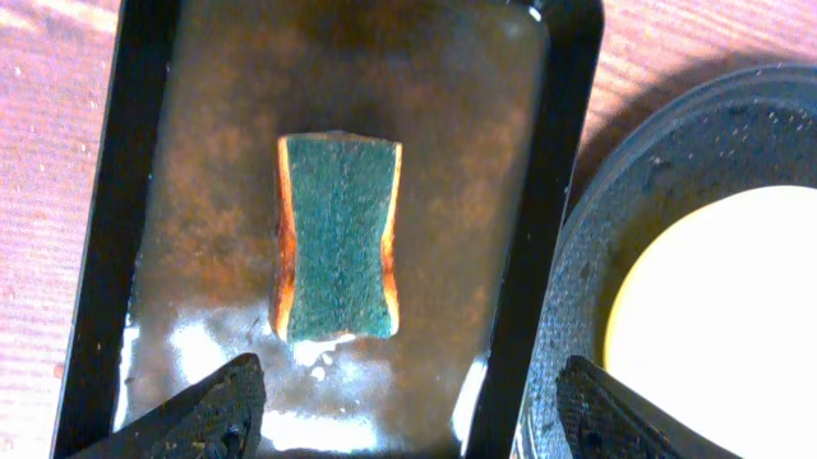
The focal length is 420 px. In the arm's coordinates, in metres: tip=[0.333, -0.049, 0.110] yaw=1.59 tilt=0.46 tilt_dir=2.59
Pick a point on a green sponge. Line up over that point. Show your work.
Green sponge: pixel (340, 239)
Going straight down, the gripper lands at: (357, 294)
Error right in the image: about -0.008 m
Error up in the image: about 0.024 m
Image right, in the arm's axes = (cos(yaw), sin(yaw)) = (cos(1.59), sin(1.59)) = (-0.019, 1.000)
Image up, in the arm's axes = (-sin(yaw), cos(yaw)) = (-1.000, -0.019)
Move = error right * image right + error up * image up = -0.008 * (-0.019, 1.000) + 0.024 * (-1.000, -0.019) = (-0.024, -0.008) m
Goal = tip + move = (0.333, -0.049) + (-0.024, -0.008) = (0.309, -0.057) m
Length of the move = sqrt((-0.024)^2 + (-0.008)^2) = 0.025 m
Lined up before the move (within 0.02 m)? 0.025 >= 0.02, so no
